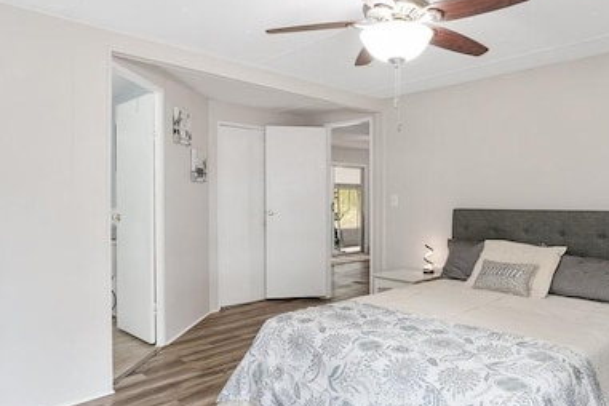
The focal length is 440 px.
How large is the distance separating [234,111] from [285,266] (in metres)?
1.88

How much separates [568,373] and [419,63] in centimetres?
258

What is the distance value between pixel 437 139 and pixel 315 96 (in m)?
1.24

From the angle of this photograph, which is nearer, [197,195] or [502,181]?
[502,181]

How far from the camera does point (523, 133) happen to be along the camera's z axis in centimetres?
347

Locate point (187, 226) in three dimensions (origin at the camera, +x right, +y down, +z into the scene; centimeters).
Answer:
(-106, 22, 440)

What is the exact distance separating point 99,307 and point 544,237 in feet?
10.4

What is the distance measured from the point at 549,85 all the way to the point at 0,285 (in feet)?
12.7

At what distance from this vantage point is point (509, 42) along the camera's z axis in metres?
2.85

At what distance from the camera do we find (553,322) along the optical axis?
6.99 ft

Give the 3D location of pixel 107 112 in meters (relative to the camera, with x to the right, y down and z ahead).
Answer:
(-1.22, -0.57, 3.05)

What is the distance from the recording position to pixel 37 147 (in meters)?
2.81

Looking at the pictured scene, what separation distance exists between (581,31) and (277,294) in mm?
4117

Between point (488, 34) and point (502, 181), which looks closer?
point (488, 34)

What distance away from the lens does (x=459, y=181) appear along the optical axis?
398cm

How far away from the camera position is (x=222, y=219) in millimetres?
5135

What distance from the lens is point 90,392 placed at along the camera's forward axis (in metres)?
2.98

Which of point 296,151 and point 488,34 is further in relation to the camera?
point 296,151

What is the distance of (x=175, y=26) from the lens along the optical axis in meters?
2.92

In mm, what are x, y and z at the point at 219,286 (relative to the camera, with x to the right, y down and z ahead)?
(-893, 927, 5092)

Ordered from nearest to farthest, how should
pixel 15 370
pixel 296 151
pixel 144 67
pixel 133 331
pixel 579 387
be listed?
pixel 579 387, pixel 15 370, pixel 144 67, pixel 133 331, pixel 296 151

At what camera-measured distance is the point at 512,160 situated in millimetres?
3556

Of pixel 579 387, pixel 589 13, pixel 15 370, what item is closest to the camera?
pixel 579 387
